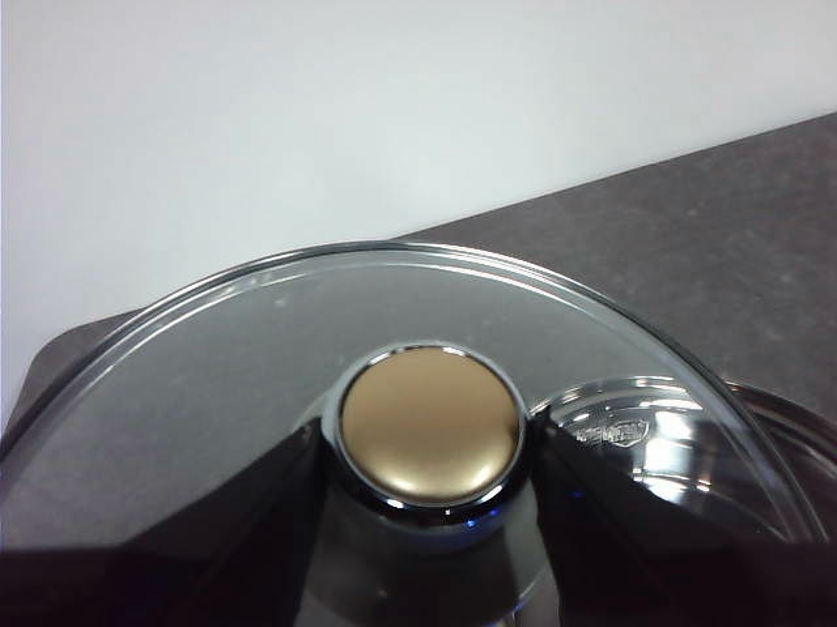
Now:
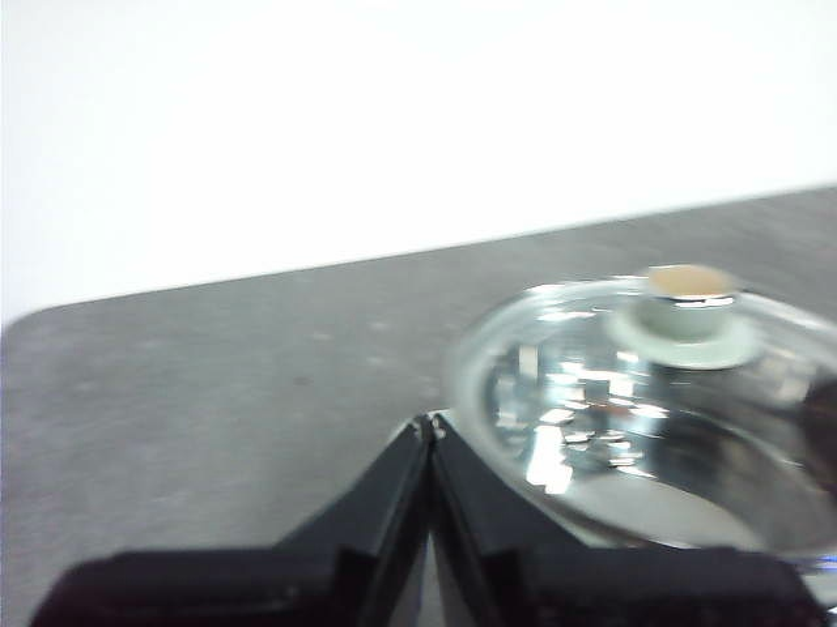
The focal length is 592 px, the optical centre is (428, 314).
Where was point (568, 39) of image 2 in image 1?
out of view
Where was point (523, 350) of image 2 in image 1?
hidden
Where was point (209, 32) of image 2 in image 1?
[196, 62]
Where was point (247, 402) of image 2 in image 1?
hidden
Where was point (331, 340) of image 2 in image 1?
hidden
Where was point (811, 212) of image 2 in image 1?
out of view
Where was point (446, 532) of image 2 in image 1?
on the gripper
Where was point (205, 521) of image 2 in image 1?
hidden
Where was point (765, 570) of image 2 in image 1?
on the gripper
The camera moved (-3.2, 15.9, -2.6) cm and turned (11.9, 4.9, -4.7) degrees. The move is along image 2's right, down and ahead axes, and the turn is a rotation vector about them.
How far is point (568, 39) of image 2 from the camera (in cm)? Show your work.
In image 1: out of view, so can't triangulate
Estimated depth ≈ 76.3 cm
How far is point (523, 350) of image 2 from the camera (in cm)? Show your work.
In image 1: hidden, so can't triangulate
Estimated depth ≈ 38.4 cm
